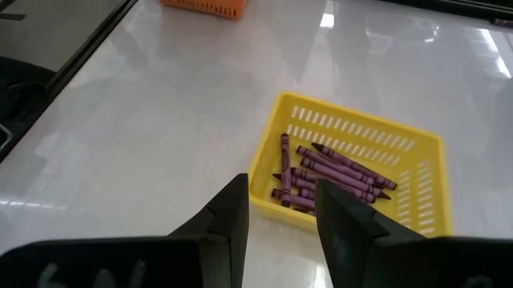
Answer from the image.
Query: If the goal is to get the purple crayon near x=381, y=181 farther from the photo's vertical midline, should I tap its right or left side?
Result: left
Query: If the gripper sweeps from the far left of the camera view to the far right, does it pass the purple crayon after or before passing its current position?
Result: after
